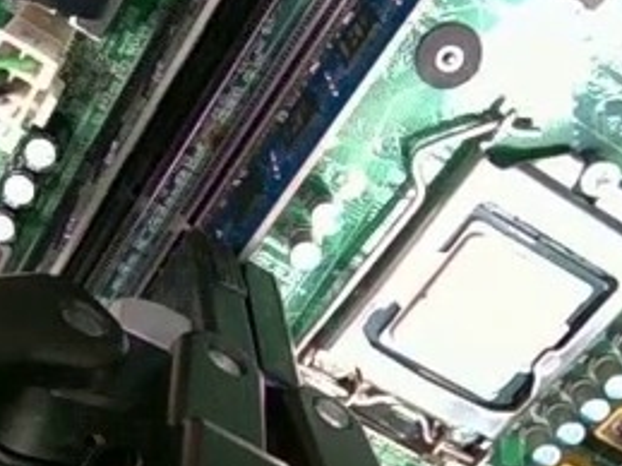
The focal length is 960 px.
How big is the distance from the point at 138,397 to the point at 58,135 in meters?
0.077

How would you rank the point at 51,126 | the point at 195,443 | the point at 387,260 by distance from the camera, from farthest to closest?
the point at 387,260 → the point at 51,126 → the point at 195,443

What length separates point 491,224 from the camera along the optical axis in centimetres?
19.6

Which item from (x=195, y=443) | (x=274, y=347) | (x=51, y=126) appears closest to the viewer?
(x=195, y=443)

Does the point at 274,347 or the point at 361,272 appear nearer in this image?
the point at 274,347

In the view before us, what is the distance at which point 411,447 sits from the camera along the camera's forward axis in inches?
8.63

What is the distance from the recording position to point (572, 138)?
19.4 cm

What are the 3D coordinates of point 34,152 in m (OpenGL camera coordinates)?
(-0.051, 0.015, -0.174)

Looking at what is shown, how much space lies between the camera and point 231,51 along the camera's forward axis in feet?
0.585

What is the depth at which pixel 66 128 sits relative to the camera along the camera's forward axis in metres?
0.176

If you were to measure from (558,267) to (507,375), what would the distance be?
2.6cm

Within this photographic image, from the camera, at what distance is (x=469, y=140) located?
0.192 metres

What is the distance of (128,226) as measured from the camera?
0.619ft

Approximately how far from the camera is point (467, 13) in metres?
0.182

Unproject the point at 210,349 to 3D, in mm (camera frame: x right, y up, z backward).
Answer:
(-13, -15, -124)

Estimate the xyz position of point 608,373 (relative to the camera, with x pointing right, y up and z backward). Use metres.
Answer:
(0.062, -0.030, -0.212)

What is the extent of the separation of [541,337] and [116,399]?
0.119 meters

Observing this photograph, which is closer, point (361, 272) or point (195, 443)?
point (195, 443)

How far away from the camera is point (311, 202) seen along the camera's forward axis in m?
0.195

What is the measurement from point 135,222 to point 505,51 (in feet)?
0.247

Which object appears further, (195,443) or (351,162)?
(351,162)

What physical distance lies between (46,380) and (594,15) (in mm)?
124

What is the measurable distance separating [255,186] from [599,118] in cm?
6.5
